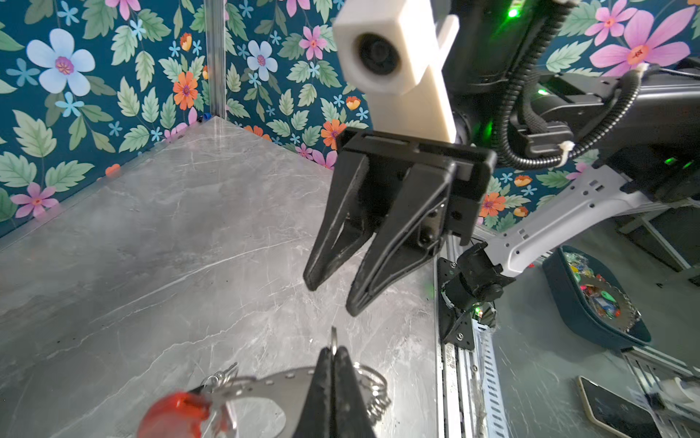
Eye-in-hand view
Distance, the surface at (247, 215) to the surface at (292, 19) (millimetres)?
That's roughly 452 mm.
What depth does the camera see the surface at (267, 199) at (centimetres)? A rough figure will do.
It's roughly 58 cm from the lens.
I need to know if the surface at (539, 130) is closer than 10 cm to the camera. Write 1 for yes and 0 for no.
0
